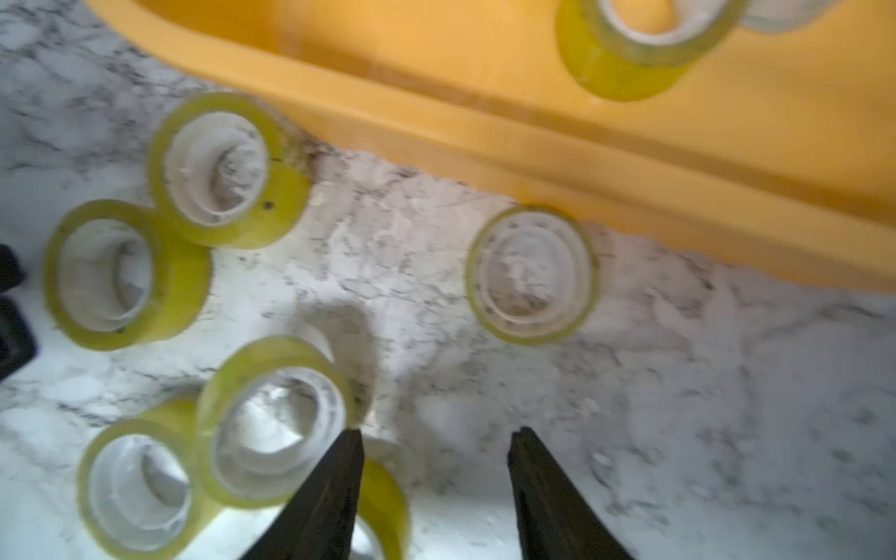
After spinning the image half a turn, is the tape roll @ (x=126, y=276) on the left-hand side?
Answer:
No
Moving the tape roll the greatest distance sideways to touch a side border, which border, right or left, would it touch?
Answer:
Right
